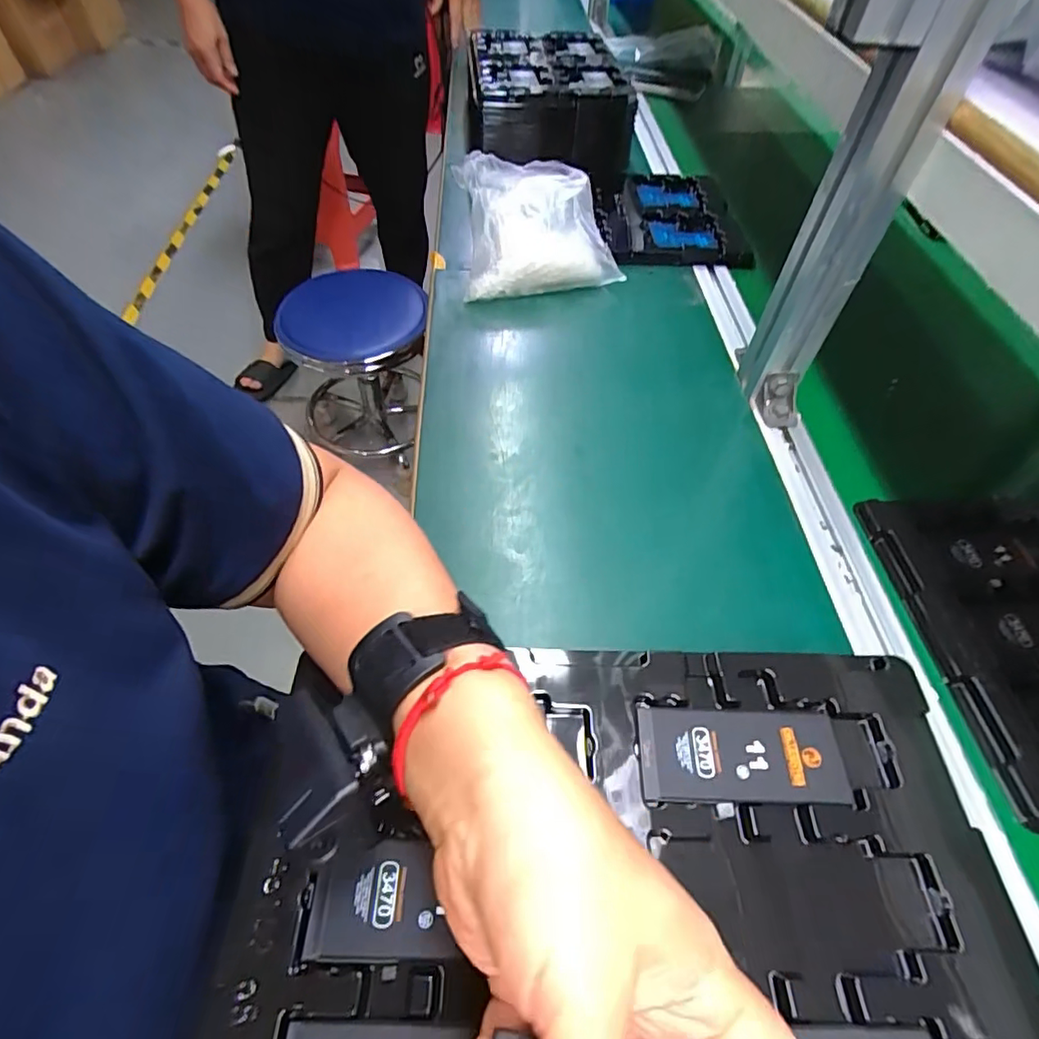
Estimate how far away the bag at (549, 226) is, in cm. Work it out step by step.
Edge pixels: (468, 276), (625, 276)
Real size ≈ 17.2 cm
Apparent size = 625 − 468 = 157 px
Focal length ≈ 550 px
Distance = focal length × real size ÷ apparent size = 550 × 17.2 ÷ 157 = 60.3 cm
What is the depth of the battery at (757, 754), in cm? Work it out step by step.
Edge pixels: (638, 754), (843, 760)
Real size ≈ 10.2 cm
Apparent size = √((843 − 638)² + (760 − 754)²) = 205 px
Distance = focal length × real size ÷ apparent size = 550 × 10.2 ÷ 205 = 27.4 cm
